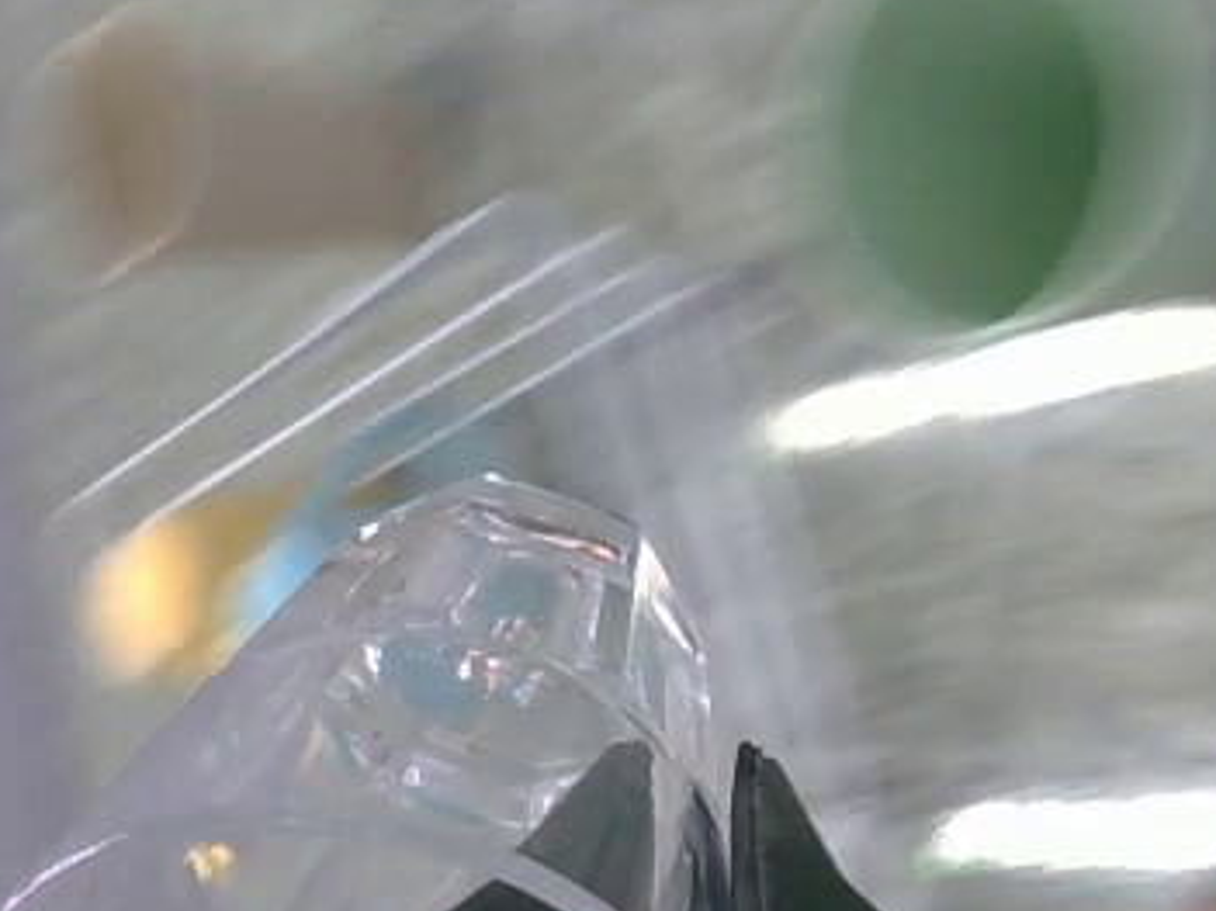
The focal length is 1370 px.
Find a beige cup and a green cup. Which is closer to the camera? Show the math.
Beige cup: at (199, 154), depth ≈ 47.2 cm
Green cup: at (1006, 74), depth ≈ 34.0 cm
Depths: 34.0 < 47.2
Answer: green cup
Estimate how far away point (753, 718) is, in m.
0.515
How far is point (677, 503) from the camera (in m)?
0.522
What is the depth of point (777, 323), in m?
0.480
